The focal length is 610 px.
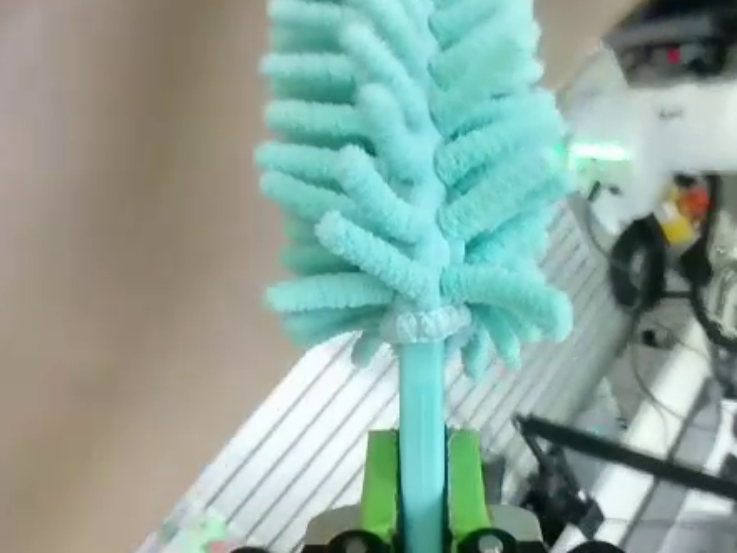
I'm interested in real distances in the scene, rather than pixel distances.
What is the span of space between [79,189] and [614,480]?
2.561 feet

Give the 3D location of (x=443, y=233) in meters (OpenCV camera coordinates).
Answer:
(0.016, -0.009, 0.126)

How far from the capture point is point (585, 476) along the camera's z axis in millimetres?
760

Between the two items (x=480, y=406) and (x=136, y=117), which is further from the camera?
(x=480, y=406)

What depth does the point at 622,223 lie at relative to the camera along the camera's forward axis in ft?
2.62

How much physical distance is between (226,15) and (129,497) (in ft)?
1.11

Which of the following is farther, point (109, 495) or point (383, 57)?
point (109, 495)

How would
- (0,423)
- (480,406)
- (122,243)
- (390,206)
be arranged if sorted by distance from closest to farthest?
(390,206)
(0,423)
(122,243)
(480,406)

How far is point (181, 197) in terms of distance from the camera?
386 millimetres

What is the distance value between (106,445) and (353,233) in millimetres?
306

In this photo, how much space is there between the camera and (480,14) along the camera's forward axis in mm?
129

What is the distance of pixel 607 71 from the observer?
76.8cm

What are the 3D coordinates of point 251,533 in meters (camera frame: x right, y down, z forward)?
(-0.123, 0.262, 0.577)

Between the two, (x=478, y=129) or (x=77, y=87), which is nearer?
(x=478, y=129)

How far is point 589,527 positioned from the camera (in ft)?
2.47

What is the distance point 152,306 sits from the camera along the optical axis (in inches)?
14.71

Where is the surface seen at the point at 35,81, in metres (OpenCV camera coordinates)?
(-0.201, -0.120, 0.317)

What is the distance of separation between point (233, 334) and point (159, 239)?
3.33 inches

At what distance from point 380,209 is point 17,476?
12.46 inches

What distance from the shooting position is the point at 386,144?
0.405ft

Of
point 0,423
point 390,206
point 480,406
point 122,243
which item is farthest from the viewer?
point 480,406

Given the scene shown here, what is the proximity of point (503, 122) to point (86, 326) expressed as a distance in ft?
1.00

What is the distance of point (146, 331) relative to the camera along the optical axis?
14.59 inches
